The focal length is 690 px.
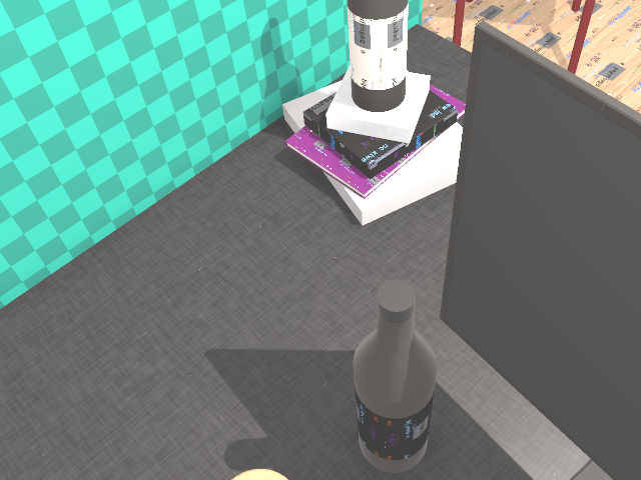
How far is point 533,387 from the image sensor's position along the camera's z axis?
0.672 m

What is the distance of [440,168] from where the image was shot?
0.972m

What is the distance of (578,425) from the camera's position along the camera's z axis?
0.641 meters

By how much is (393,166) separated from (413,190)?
4.4 cm

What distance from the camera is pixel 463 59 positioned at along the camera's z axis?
1.159 m

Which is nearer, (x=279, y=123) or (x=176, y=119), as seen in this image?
(x=176, y=119)

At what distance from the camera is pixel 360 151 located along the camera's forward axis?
3.125 ft

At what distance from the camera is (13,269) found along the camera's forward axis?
90.0cm

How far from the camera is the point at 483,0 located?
257.1cm

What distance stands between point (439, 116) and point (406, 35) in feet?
0.474

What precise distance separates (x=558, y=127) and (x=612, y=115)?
0.147 feet

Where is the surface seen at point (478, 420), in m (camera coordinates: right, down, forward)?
(0.178, 0.205, 0.781)

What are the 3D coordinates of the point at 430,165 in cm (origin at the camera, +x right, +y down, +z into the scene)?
(15.5, -10.6, 97.7)

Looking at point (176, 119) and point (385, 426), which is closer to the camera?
point (385, 426)

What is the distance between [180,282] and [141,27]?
32.9 cm

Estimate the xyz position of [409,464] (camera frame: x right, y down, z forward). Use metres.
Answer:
(0.095, 0.241, 0.740)

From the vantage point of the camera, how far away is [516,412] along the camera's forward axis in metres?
0.783

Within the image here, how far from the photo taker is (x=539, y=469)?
29.24 inches

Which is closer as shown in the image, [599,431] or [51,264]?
[599,431]

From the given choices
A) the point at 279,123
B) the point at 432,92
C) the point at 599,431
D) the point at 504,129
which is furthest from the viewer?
the point at 279,123

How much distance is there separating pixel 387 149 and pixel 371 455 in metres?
0.417

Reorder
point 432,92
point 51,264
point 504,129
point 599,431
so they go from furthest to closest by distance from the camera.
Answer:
point 432,92
point 51,264
point 599,431
point 504,129

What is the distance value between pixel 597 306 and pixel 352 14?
1.629 feet
